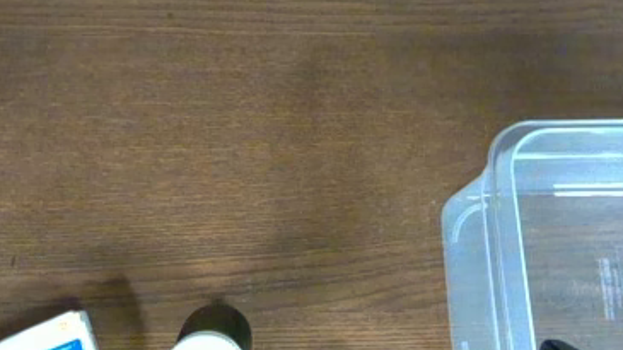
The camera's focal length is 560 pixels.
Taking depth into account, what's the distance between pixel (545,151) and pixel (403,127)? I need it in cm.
About 10.2 centimeters, straight-line.

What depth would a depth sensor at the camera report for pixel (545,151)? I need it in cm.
It's 25.4 centimeters away.

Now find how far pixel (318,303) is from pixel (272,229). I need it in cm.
Looks like 4.8 centimeters.

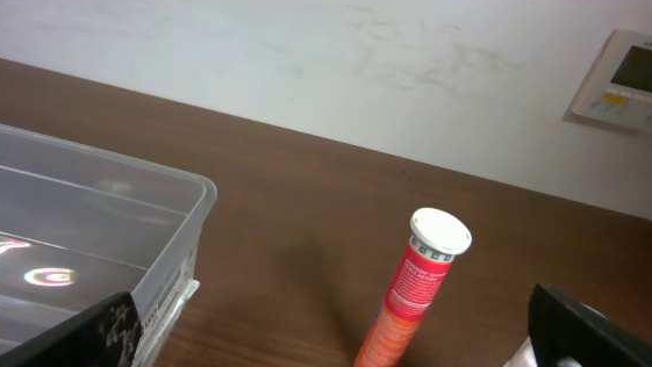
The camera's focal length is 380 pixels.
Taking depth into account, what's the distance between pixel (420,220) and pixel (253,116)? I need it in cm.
About 46.9 centimeters, straight-line.

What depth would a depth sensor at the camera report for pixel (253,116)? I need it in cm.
It's 62.5 centimeters away.

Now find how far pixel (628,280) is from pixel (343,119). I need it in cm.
Looks like 43.7 centimeters.

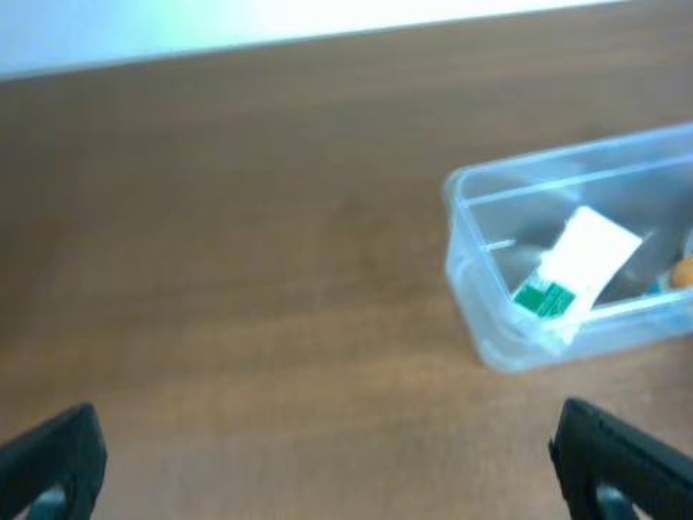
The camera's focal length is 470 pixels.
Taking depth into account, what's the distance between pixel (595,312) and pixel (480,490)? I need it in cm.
About 13.7 centimeters, straight-line.

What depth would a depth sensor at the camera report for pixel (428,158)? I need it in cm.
It's 49.0 centimeters away.

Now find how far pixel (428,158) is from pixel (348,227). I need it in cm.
Looks like 12.2 centimeters.

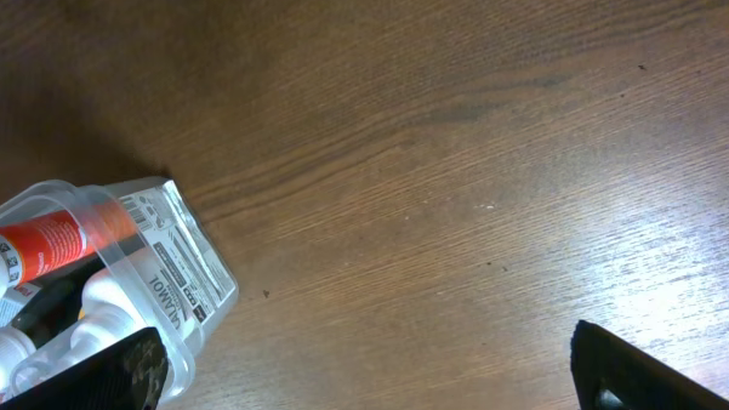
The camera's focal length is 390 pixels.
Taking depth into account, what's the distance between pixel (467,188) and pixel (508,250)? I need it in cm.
About 5.3 centimeters, straight-line.

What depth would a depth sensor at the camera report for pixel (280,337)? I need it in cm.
It's 31.0 centimeters away.

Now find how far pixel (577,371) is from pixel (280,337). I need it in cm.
Looks like 25.9 centimeters.

